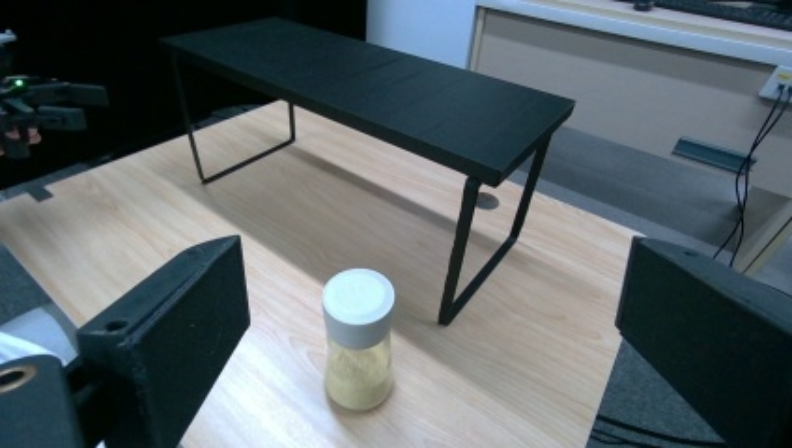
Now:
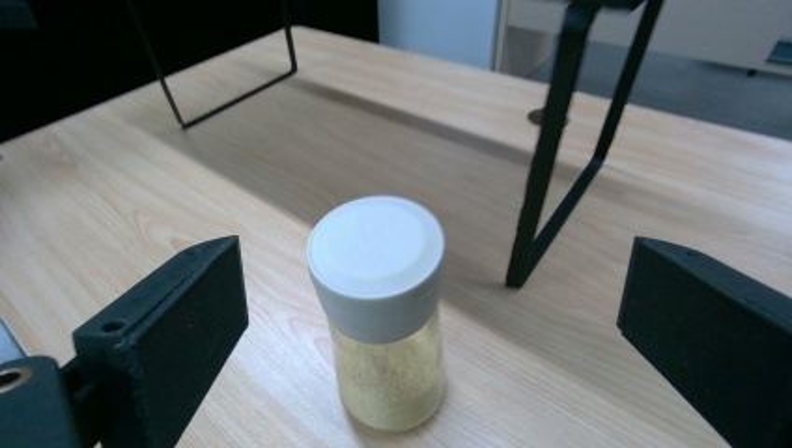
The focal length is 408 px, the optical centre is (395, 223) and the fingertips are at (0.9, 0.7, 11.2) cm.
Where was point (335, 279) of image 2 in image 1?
[336, 310]
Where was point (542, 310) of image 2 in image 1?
[459, 341]
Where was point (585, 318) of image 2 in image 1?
[487, 347]
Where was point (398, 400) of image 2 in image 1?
[362, 388]
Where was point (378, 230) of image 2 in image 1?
[359, 288]
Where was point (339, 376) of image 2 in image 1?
[325, 373]
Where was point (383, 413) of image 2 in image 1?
[352, 396]
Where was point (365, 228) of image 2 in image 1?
[352, 287]
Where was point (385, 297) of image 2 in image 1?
[360, 324]
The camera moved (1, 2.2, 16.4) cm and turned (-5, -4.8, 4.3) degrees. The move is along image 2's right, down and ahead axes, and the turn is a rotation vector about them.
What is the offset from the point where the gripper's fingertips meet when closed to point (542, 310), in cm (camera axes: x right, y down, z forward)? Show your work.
In image 1: (459, 341)
Lens distortion: small
Corrected for the turn = (459, 341) rotated by (5, 4.8, -4.3) degrees = (500, 299)
Parallax in x = 500 - 542 = -42 px
Pixels from centre = 500 - 395 = 105 px
Depth = (focal length * move right - pixels from centre * move ahead) / parallax = (408 * 1 - 105 * 16.4) / (-42) = (408 - 1722) / (-42) = -1314 / (-42) = 31.3 cm
Right of the camera = (x - centre x) * depth / focal length = (542 - 395) * 31.3 / 408 = 11.3 cm
Down from the camera = (y - centre y) * depth / focal length = (310 - 223) * 31.3 / 408 = 6.7 cm
From the fingertips = (right, down, depth) - fingertips = (11.3, 6.7, 31.3) - (0.9, 0.7, 11.2) = (10.4, 6.0, 20.1) cm
Between the fingers? no
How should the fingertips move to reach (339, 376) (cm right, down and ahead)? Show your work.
In image 1: (325, 373)
Lens distortion: small
Corrected for the turn = (325, 373) rotated by (5, 4.8, -4.3) degrees = (371, 336)
Parallax in y = 336 - 376 = -40 px
Pixels from centre = 336 - 223 = 113 px
Depth = (focal length * move down - pixels from centre * move ahead) / parallax = (408 * 2.2 - 113 * 16.4) / (-40) = (897.6 - 1853.2) / (-40) = -955.6 / (-40) = 23.9 cm
Right of the camera = (x - centre x) * depth / focal length = (339 - 395) * 23.9 / 408 = -3.3 cm
Down from the camera = (y - centre y) * depth / focal length = (376 - 223) * 23.9 / 408 = 9.0 cm
From the fingertips = (right, down, depth) - fingertips = (-3.3, 9.0, 23.9) - (0.9, 0.7, 11.2) = (-4.2, 8.3, 12.7) cm
Between the fingers? no
